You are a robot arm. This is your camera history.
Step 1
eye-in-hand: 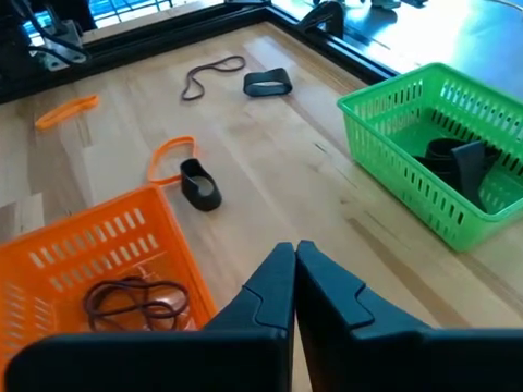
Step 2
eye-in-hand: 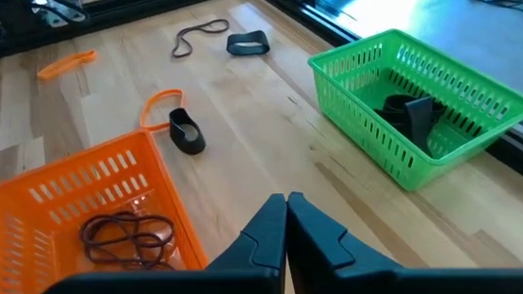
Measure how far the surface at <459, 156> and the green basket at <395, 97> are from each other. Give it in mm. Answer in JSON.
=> {"estimate_mm": 111}
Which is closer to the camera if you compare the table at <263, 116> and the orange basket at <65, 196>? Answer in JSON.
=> {"estimate": "orange basket"}
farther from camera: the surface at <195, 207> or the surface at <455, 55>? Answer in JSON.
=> {"estimate": "surface at <455, 55>"}
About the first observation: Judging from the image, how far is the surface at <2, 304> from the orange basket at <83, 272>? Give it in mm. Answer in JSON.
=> {"estimate_mm": 54}
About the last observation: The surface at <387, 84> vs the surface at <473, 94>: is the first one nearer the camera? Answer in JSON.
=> {"estimate": false}
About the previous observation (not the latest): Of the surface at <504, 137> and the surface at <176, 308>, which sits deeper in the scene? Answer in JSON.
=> {"estimate": "surface at <504, 137>"}
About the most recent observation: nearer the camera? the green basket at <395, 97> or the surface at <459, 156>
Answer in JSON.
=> {"estimate": "surface at <459, 156>"}
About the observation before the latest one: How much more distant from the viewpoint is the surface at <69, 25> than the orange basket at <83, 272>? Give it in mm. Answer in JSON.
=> {"estimate_mm": 329}
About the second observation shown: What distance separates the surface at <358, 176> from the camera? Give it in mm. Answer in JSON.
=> {"estimate_mm": 264}
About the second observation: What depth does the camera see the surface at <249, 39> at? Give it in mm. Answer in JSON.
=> {"estimate_mm": 400}
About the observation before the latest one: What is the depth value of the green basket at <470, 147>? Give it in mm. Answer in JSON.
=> {"estimate_mm": 244}
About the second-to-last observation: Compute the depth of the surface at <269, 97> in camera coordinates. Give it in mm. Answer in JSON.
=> {"estimate_mm": 411}
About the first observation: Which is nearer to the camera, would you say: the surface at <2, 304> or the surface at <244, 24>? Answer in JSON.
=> {"estimate": "surface at <2, 304>"}
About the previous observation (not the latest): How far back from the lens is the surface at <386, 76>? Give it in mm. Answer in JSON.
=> {"estimate_mm": 379}
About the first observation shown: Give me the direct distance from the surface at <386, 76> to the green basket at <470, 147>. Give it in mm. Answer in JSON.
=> {"estimate_mm": 165}
